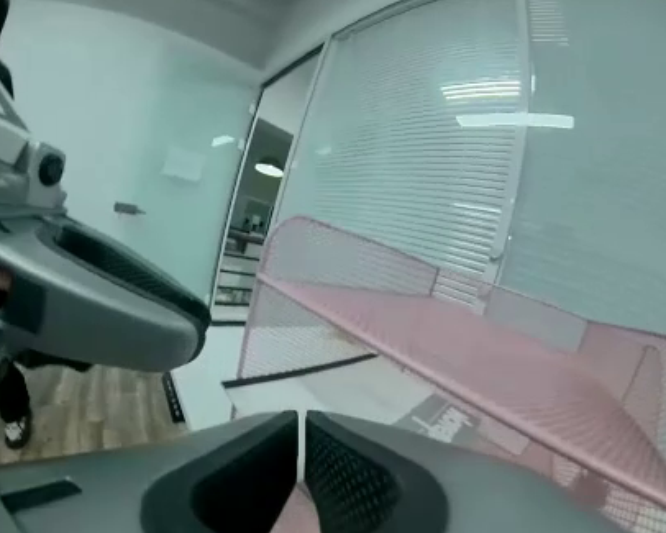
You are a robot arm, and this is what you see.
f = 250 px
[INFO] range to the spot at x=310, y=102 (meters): 1.287
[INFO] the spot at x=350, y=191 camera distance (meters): 0.999
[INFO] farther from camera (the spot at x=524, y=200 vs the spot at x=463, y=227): spot at x=463, y=227
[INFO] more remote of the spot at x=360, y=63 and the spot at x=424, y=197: spot at x=360, y=63
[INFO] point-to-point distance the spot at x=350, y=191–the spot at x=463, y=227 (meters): 0.482
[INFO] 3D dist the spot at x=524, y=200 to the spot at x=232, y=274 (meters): 2.585
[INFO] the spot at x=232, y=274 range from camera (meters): 2.580
